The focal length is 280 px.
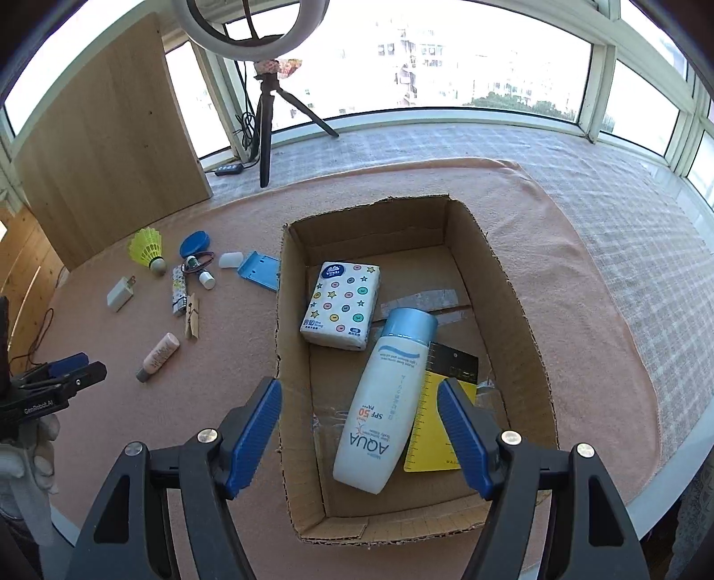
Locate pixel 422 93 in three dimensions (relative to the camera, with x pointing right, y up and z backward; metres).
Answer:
(0.139, 0.466, -0.446)

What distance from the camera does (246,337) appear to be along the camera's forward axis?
0.862 feet

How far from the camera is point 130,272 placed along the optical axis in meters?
0.358

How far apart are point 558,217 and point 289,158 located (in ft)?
1.522

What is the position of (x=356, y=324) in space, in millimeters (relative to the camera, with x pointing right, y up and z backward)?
(-1, -12, -215)

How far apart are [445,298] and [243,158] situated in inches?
19.13

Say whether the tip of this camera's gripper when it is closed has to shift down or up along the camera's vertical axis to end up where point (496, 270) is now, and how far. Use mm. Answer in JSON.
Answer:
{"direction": "up", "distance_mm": 67}

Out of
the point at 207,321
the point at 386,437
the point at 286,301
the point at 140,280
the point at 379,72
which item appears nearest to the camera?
the point at 386,437

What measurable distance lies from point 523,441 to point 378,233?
23.5cm

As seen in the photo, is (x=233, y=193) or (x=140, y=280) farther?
(x=233, y=193)

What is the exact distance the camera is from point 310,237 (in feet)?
0.858

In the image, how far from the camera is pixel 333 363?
0.768 ft

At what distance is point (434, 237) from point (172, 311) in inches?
12.92

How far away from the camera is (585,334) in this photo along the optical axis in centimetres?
21.4

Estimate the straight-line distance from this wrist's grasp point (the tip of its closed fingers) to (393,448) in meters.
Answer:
0.070

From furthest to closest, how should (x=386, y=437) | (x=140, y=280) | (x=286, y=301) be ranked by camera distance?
(x=140, y=280), (x=286, y=301), (x=386, y=437)

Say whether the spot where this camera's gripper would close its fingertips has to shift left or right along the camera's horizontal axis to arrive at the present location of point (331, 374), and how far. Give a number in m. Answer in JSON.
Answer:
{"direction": "left", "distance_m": 0.024}

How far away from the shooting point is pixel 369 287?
23.1cm

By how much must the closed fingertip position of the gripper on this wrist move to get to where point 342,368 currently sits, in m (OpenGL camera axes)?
(-0.014, -0.014, -0.101)

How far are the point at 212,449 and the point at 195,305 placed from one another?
0.269 meters

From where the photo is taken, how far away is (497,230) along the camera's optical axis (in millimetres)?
294

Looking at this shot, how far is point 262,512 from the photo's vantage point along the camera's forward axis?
17.5 cm

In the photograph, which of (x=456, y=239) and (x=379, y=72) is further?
(x=379, y=72)

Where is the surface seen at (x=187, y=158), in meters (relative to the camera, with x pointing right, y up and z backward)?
(-0.295, 0.261, -0.355)

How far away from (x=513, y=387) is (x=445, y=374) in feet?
0.186

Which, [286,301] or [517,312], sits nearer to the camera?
[517,312]

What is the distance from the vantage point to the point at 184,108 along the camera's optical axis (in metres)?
0.372
